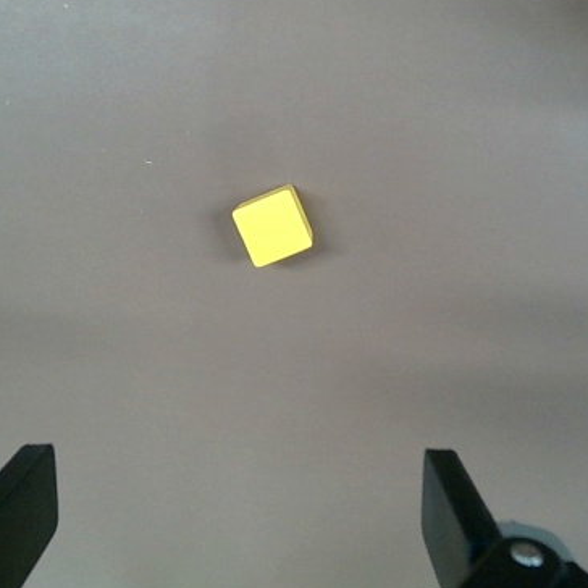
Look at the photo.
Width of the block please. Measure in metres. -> 0.056 m
